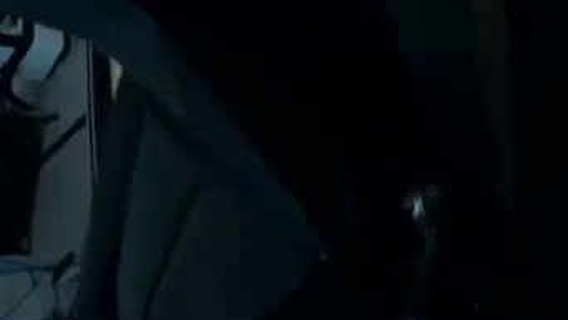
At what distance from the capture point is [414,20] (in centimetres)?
8.3

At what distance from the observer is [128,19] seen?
0.100 meters

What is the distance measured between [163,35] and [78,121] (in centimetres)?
337.4

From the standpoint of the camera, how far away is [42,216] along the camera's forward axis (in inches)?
140.23

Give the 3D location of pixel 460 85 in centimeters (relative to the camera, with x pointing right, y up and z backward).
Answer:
(3.0, 1.2, -8.7)

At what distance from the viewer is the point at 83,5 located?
101mm

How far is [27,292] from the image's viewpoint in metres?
2.840

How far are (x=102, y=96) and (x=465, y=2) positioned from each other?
1.828 feet

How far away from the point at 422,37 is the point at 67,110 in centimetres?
360.8

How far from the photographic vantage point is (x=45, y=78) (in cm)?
380.5

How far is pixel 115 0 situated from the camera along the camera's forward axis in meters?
0.098

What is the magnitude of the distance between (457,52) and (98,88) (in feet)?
1.836

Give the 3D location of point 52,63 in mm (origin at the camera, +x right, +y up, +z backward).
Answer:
(-1502, 639, -3670)

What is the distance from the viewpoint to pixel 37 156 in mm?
3708

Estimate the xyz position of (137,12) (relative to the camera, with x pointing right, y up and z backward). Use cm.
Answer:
(-2.6, 2.7, -9.9)

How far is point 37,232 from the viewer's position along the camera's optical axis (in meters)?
3.583
